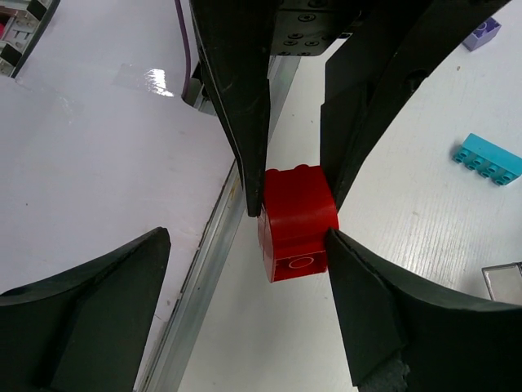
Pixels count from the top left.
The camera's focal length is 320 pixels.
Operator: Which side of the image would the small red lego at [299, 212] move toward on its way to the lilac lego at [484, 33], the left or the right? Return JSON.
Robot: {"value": "right"}
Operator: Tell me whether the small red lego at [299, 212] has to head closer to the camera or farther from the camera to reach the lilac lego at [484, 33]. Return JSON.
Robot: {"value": "farther"}
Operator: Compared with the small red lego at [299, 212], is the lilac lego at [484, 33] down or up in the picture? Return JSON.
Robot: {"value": "up"}
